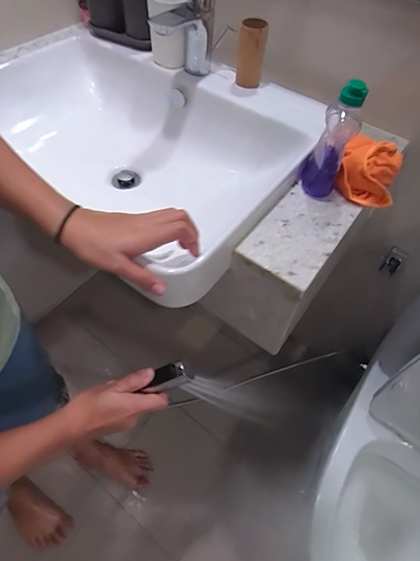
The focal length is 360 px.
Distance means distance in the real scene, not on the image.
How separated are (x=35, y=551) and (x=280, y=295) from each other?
1014mm

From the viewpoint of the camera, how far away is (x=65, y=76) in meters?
0.742

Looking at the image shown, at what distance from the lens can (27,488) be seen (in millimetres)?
1063

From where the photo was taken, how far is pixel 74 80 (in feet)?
2.428

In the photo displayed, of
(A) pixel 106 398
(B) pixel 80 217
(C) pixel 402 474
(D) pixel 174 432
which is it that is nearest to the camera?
(B) pixel 80 217

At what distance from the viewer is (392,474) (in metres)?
0.902

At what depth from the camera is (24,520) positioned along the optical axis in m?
1.016

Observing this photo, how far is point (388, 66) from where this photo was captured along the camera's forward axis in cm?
60.1

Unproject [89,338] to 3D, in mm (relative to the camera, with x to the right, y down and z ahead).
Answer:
(-431, 202, 1298)

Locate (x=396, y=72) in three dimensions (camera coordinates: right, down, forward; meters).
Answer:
(0.335, -0.372, 0.608)

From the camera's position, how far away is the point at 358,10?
1.857 ft

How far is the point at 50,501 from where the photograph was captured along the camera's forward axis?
106.0cm

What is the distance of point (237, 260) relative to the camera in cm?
48.8

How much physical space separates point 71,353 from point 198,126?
3.114 ft

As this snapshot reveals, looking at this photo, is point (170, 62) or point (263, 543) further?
point (263, 543)

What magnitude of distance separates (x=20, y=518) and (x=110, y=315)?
605 millimetres

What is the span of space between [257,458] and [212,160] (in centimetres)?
92.3

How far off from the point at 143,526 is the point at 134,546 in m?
0.045

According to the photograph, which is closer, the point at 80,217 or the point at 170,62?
the point at 80,217

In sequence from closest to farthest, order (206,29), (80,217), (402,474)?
1. (80,217)
2. (206,29)
3. (402,474)

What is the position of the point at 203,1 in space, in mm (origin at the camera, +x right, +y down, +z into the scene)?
(-11, -473, 571)

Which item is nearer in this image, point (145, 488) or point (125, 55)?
point (125, 55)
